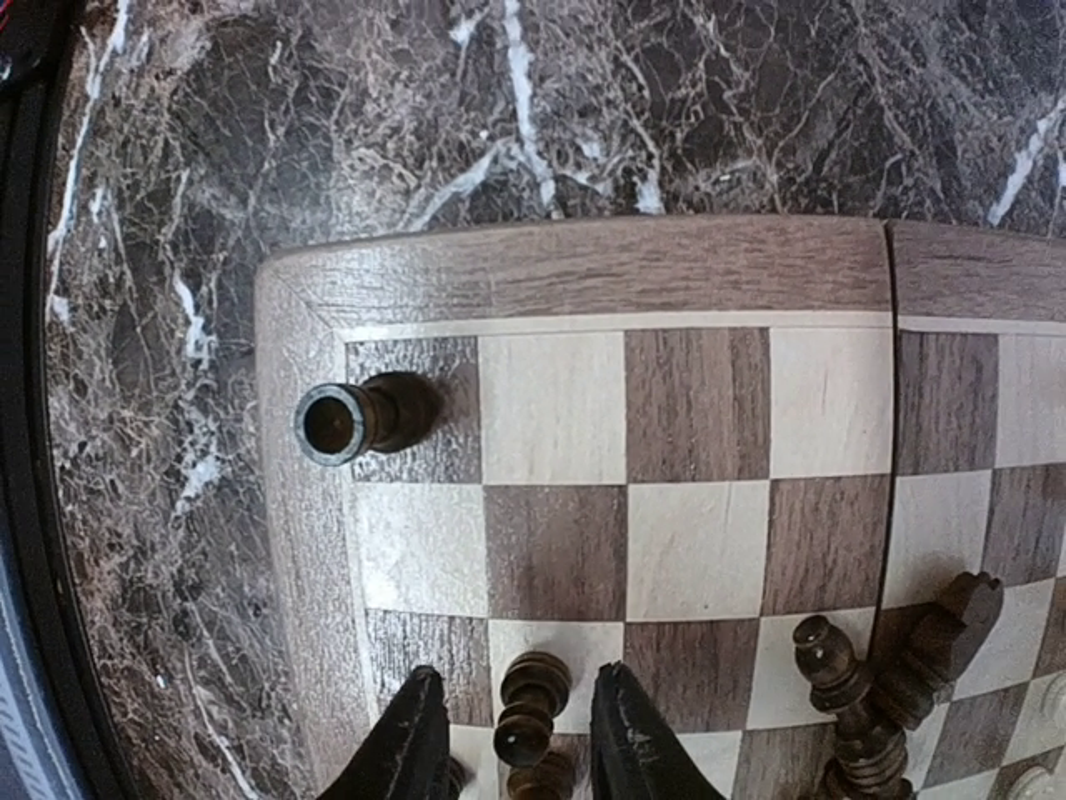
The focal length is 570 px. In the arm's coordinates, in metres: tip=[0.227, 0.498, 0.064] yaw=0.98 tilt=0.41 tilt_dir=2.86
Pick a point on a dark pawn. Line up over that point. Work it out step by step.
Dark pawn: at (535, 690)
Where the gripper would land: (534, 633)
Offset right in the picture ≈ 0.001 m
Offset up in the picture ≈ -0.008 m
Picture right, in the arm's axes = (cos(yaw), sin(yaw)) = (cos(0.98), sin(0.98)) = (0.557, 0.830)
Picture up, in the arm's axes = (-sin(yaw), cos(yaw)) = (-0.830, 0.557)
Move = offset right × picture right + offset up × picture up = 0.001 × (0.557, 0.830) + (-0.008) × (-0.830, 0.557) = (0.007, -0.004) m
New position = tip + move = (0.227, 0.498) + (0.007, -0.004) = (0.234, 0.494) m
Distance to move = √(0.007² + (-0.004)²) = 0.008 m
Lined up already (within 0.02 m)? 0.008 < 0.02, so yes
